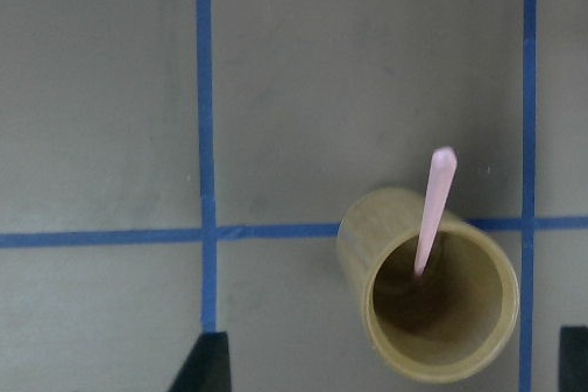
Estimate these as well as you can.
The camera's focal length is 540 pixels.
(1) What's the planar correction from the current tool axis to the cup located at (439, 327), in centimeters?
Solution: right: 4.1, down: 7.1
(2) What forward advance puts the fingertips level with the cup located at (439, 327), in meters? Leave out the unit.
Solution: 0.159
